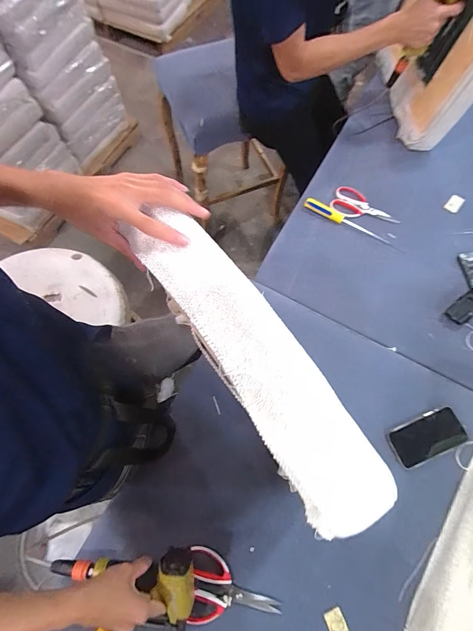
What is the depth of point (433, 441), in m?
0.66
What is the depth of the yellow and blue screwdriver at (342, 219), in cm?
86.4
